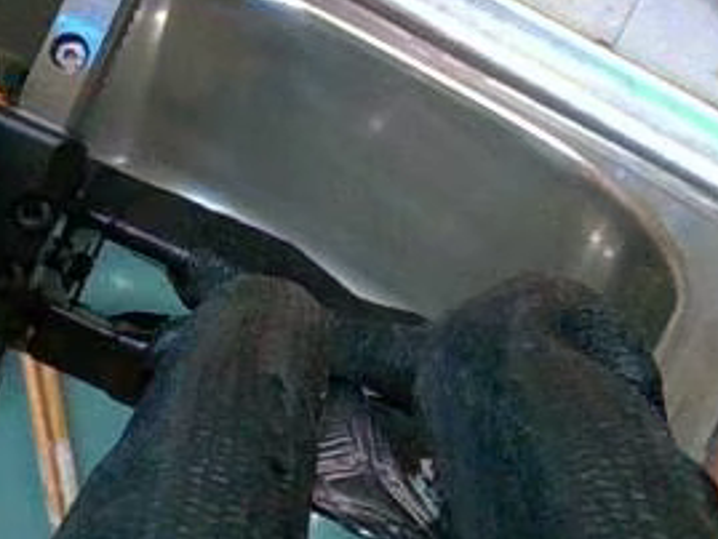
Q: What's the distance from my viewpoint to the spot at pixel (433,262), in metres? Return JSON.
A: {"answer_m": 0.561}
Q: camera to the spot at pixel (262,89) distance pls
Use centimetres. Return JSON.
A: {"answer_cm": 58.1}
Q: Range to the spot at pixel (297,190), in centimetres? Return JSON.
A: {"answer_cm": 58.9}
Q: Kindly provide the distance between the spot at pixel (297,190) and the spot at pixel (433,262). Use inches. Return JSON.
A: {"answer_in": 3.4}
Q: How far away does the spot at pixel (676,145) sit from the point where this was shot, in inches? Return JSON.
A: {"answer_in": 21.5}
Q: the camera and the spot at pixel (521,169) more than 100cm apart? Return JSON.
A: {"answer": false}
